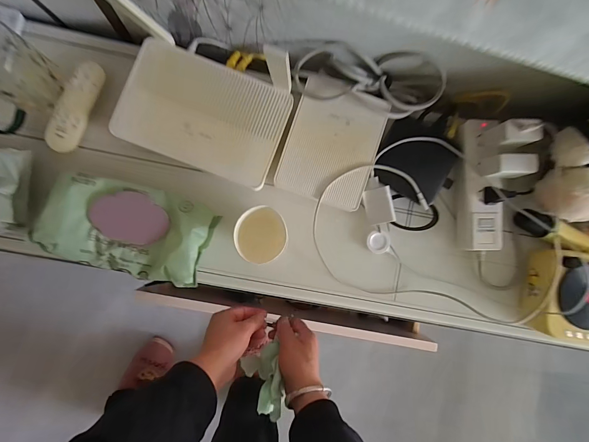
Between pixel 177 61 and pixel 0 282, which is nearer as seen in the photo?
pixel 177 61

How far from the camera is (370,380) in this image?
0.918m

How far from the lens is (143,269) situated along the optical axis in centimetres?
42.4

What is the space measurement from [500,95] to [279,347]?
514mm

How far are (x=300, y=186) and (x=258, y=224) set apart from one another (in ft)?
0.271

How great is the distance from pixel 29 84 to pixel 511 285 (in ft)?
2.476

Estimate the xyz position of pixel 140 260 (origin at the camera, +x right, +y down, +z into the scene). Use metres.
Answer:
(-0.202, 0.052, 0.417)

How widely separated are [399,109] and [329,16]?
15.7cm

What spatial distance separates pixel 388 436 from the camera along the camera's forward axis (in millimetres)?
901

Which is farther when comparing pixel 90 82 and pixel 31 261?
pixel 31 261

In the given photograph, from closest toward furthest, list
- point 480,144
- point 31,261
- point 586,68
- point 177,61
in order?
1. point 586,68
2. point 177,61
3. point 480,144
4. point 31,261

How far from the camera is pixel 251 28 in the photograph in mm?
435

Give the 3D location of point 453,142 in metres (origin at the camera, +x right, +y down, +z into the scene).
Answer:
(0.244, -0.120, 0.488)

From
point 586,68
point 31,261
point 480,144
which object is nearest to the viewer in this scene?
point 586,68

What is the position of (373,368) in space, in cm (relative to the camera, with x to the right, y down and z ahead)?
(22.9, 42.8, 92.0)

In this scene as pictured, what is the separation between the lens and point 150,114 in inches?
17.01

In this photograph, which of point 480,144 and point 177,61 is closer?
point 177,61

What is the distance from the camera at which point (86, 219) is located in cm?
40.8

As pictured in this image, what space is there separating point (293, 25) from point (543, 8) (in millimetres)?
286

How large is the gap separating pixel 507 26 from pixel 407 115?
0.234 meters

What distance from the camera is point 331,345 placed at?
914 millimetres

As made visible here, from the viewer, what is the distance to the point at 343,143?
1.523 feet

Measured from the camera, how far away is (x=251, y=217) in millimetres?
465
